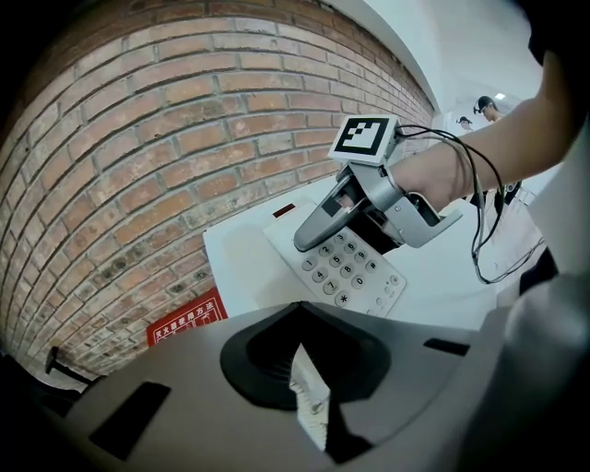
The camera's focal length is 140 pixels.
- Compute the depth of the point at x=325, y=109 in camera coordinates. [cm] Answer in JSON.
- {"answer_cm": 37.5}
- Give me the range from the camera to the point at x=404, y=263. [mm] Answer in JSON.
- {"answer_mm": 214}
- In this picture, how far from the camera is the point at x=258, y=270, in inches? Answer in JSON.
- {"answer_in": 9.4}
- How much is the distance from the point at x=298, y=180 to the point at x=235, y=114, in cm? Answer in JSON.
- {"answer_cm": 27.3}
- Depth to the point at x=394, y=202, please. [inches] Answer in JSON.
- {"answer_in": 4.5}
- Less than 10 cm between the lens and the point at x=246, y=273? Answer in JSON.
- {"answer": false}
